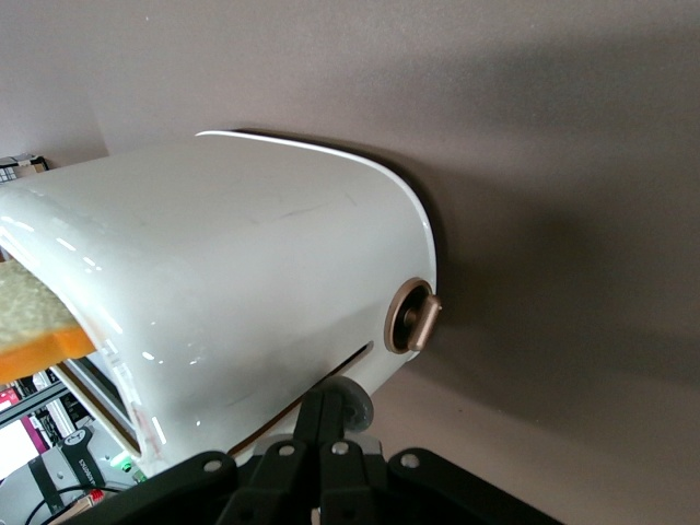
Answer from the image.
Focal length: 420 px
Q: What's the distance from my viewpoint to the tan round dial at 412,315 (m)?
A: The tan round dial at 412,315 sits about 0.210m away.
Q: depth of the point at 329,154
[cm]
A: Somewhere near 23.7cm.
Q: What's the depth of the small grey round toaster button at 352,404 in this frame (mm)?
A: Estimated at 163mm.
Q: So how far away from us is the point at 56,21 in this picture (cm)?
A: About 42.4cm.
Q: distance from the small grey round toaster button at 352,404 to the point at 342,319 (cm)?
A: The distance is about 3.4cm.
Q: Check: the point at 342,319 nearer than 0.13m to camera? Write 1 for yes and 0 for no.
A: 0
